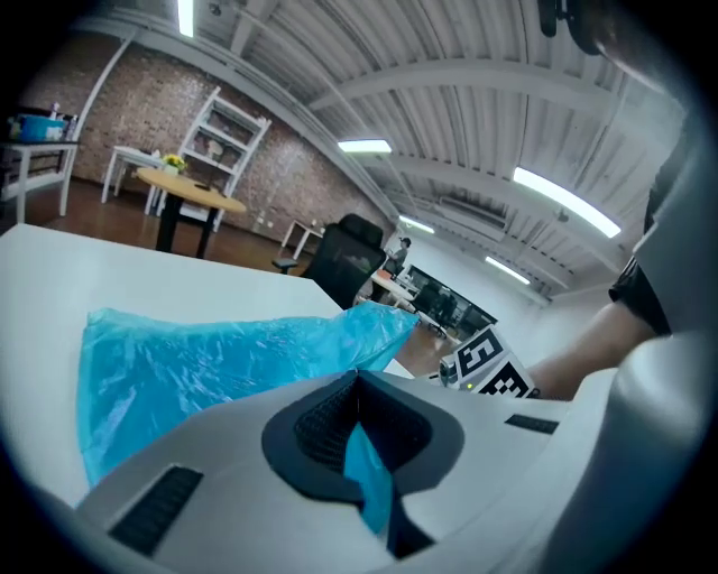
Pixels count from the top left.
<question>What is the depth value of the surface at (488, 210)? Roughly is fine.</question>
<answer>Approximately 2.8 m.</answer>
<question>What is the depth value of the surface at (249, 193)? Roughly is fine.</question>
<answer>Approximately 2.8 m.</answer>
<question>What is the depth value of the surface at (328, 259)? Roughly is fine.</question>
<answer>Approximately 1.2 m.</answer>
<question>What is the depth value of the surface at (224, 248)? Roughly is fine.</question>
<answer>Approximately 2.1 m.</answer>
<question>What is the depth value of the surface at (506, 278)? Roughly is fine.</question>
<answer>Approximately 3.9 m.</answer>
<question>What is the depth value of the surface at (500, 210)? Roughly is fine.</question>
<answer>Approximately 2.6 m.</answer>
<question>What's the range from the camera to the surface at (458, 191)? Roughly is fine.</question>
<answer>2.9 m.</answer>
